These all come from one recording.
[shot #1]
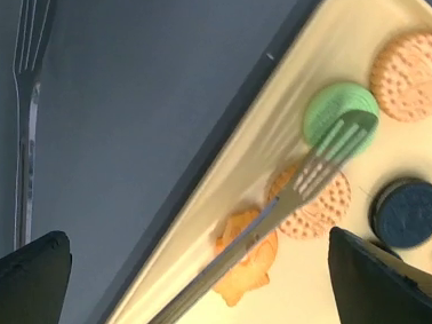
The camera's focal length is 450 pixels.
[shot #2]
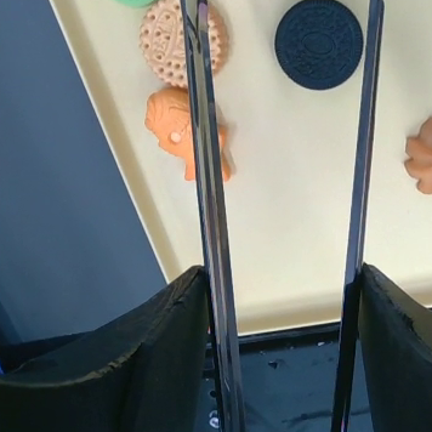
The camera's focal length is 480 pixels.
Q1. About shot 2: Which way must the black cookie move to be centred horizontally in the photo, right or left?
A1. left

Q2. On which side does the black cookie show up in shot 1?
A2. right

